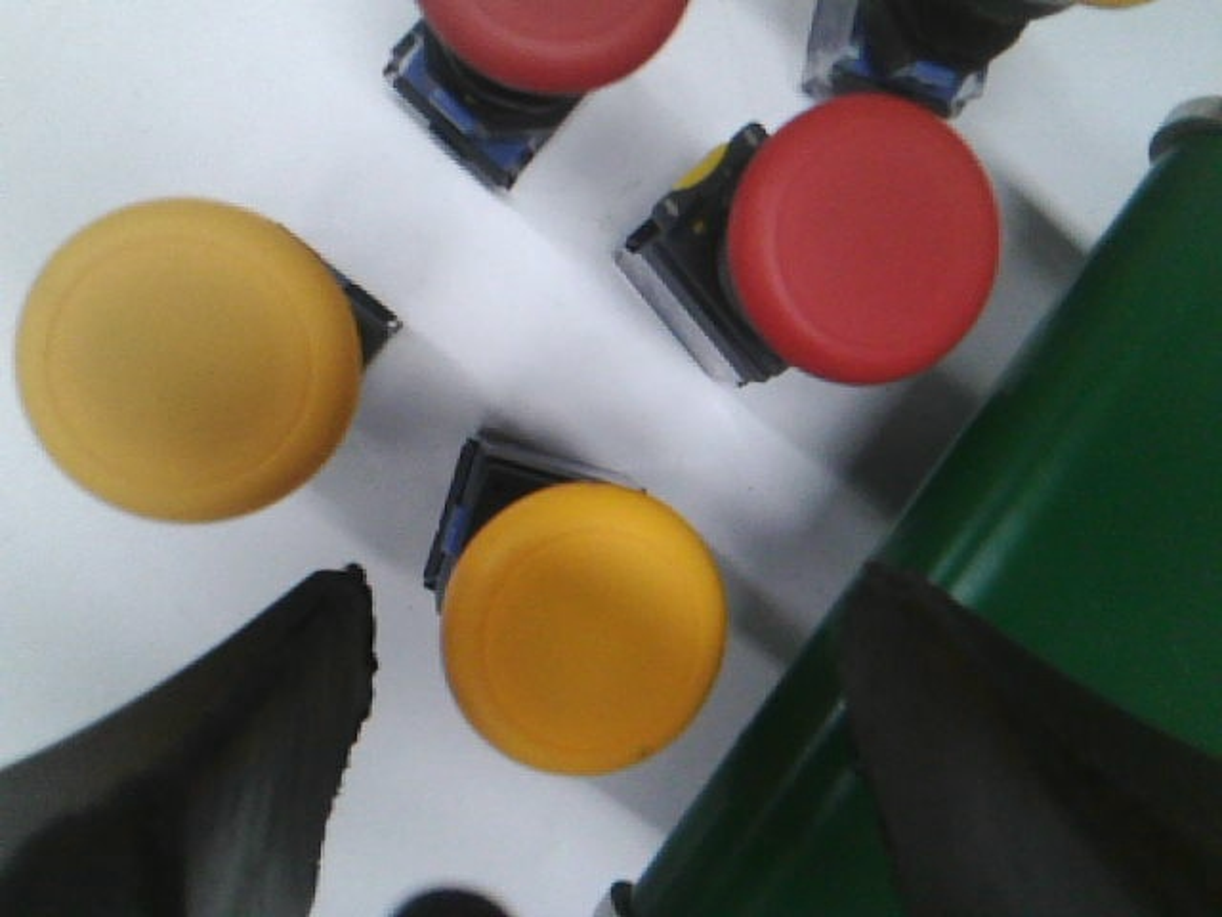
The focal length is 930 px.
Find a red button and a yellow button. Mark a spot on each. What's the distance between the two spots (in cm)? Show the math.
Red button: pixel (863, 234), depth ≈ 12.5 cm
Yellow button: pixel (583, 610), depth ≈ 12.1 cm
Gap across the image ≈ 6.2 cm
Depth gap = 12.5 - 12.1 = 0.4 cm
Distance = sqrt(gap across the image^2 + depth gap^2) = sqrt(6.2^2 + 0.4^2) = 6.2 cm
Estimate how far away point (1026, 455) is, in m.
0.143
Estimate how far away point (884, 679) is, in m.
0.111
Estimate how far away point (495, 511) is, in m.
0.158
